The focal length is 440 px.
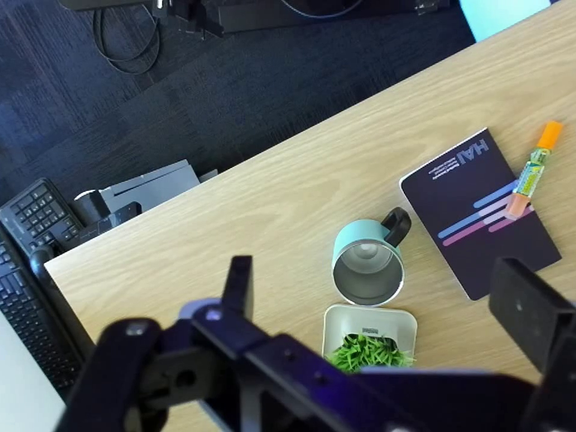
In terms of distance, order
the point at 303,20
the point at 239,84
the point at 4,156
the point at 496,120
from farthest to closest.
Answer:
the point at 4,156, the point at 239,84, the point at 303,20, the point at 496,120

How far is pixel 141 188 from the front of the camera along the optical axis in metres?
1.092

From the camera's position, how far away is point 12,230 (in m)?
0.925

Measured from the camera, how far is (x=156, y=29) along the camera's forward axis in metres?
1.349

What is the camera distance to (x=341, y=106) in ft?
4.391

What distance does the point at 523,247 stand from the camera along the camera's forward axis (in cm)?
61.2

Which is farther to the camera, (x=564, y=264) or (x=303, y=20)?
(x=303, y=20)

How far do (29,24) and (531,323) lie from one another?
168.5cm

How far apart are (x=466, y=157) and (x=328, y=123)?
19.3 cm

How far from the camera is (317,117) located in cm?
135.5

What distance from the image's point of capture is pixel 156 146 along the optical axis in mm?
1454

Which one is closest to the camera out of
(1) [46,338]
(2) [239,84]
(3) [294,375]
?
(3) [294,375]

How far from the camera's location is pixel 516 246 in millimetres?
613

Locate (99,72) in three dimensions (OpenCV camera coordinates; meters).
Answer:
(-0.601, -0.456, 1.417)

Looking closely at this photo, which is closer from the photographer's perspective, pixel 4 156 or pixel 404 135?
pixel 404 135

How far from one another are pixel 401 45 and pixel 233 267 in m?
1.280

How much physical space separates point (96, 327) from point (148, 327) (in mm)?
758

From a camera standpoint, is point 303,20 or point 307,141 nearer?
point 307,141

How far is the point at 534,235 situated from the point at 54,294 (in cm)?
94.1

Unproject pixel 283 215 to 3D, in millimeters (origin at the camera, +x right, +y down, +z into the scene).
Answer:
(-7, 0, 670)

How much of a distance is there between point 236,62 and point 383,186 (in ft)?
2.876

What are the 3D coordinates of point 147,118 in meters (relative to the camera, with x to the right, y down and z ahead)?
(-0.454, -0.315, 1.433)

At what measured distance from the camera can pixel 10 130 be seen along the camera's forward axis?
4.990 feet
